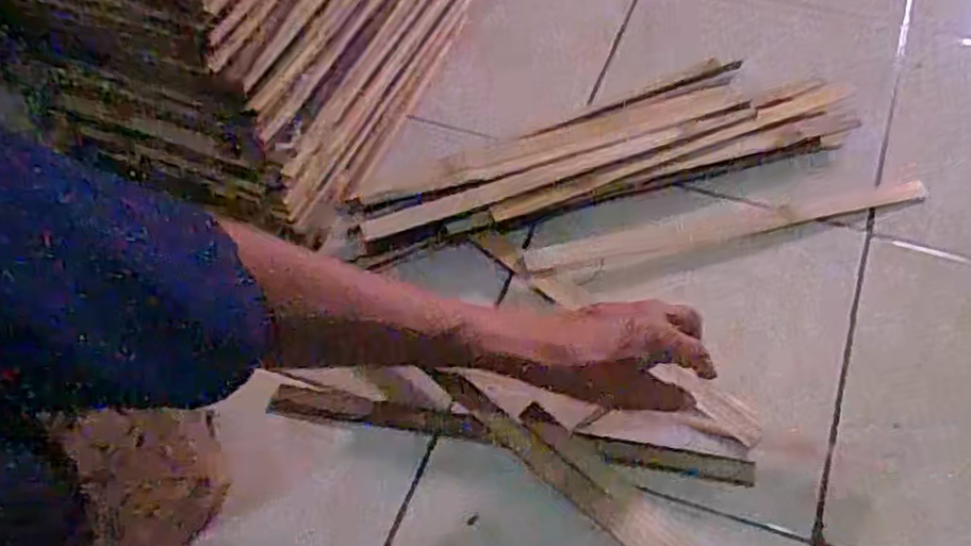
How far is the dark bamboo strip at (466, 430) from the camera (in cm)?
58.1
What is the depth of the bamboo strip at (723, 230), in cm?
67.5
